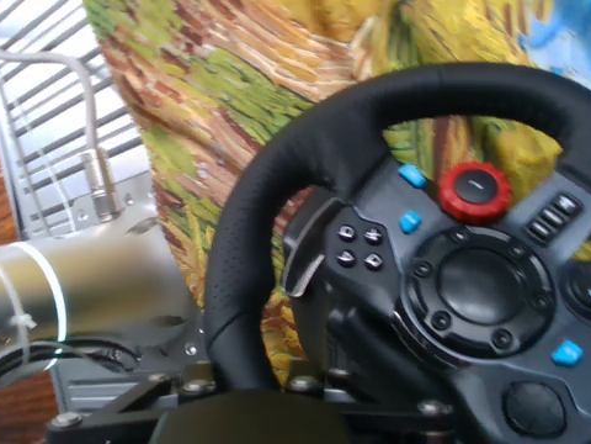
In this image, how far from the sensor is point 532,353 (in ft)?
0.851

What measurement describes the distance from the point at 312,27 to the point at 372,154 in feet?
0.711

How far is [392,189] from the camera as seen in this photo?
0.303m

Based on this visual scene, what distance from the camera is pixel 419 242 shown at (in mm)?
291

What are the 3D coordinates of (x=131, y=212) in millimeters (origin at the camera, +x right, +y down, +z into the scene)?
(-180, -10, 599)

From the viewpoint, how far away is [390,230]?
0.295m

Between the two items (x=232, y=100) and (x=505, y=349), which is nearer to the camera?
(x=505, y=349)

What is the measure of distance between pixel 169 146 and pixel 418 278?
0.378m

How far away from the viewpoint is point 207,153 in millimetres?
556

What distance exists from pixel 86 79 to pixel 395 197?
1.559ft

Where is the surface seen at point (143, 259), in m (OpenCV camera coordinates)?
(-0.156, 0.039, 0.562)

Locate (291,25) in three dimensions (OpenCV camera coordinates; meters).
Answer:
(-0.004, -0.174, 0.492)

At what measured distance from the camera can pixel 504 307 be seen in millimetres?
268

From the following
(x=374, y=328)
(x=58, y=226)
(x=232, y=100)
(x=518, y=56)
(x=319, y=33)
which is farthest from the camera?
(x=58, y=226)

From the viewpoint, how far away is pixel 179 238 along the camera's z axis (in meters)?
0.570

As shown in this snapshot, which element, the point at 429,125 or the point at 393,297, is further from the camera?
the point at 429,125

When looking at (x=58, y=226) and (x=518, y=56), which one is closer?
(x=518, y=56)

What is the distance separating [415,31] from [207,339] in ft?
0.964

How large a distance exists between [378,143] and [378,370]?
0.132 meters

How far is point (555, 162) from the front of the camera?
0.996 feet

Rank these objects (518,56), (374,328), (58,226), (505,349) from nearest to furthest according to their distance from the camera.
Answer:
(505,349)
(374,328)
(518,56)
(58,226)

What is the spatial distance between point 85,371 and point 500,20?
2.144ft

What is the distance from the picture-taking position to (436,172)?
1.442 ft
